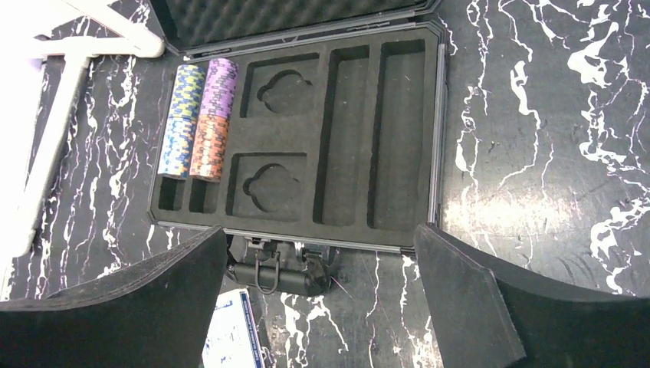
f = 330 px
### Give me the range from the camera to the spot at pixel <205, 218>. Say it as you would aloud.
Thirty-six centimetres.

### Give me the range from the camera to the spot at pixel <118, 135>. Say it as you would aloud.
Fifty-three centimetres.

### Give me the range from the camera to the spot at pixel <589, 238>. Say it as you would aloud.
Twenty-six centimetres.

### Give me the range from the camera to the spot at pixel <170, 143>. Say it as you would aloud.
Thirty-eight centimetres.

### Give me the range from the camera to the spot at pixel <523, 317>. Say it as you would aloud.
Seven centimetres.

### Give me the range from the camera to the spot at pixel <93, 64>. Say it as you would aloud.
Sixty centimetres.

